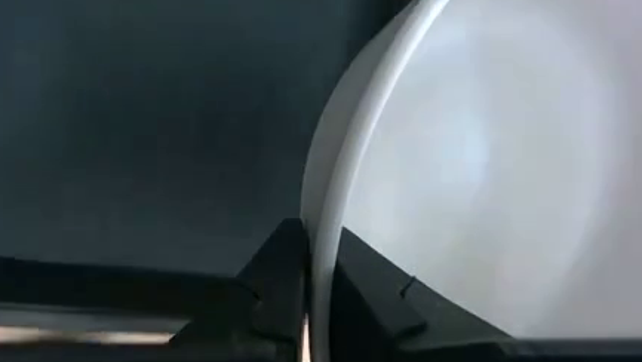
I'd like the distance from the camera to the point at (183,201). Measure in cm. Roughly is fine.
22
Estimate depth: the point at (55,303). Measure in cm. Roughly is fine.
20
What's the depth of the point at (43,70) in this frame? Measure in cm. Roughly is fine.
19
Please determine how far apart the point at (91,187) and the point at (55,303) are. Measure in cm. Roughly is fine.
5
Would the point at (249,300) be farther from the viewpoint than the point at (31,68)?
Nope.
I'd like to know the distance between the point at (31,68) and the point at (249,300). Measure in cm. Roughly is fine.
17
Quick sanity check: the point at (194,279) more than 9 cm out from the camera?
Yep.
